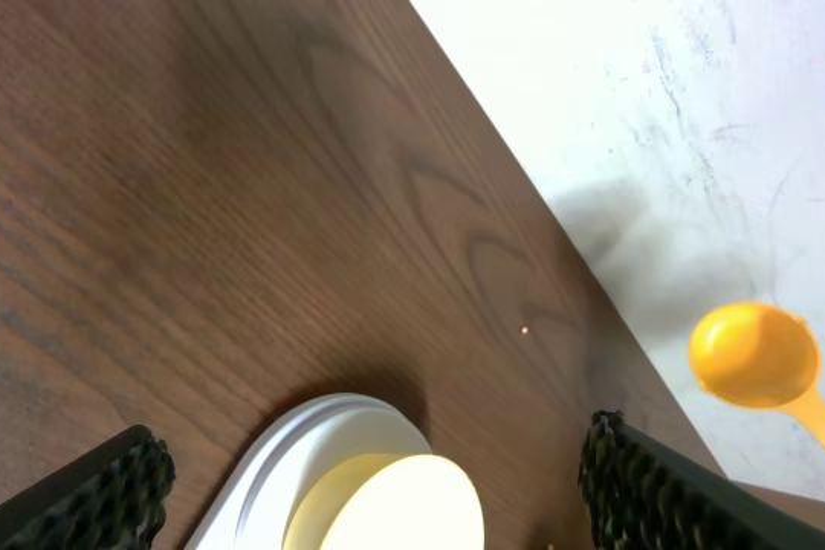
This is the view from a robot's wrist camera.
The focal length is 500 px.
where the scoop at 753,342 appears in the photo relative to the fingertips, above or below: above
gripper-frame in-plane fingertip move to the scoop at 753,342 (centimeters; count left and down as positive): -22.9, 9.4
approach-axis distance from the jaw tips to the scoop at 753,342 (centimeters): 17.8
